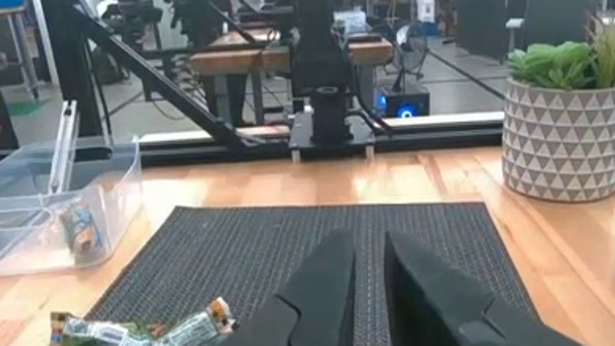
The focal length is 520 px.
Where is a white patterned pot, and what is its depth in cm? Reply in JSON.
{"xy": [566, 125], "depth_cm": 52.9}
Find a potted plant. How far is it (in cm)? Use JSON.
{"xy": [569, 87], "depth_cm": 53.7}
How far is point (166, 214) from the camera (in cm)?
60.8
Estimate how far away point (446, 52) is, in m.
4.466
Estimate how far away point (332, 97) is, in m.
0.750
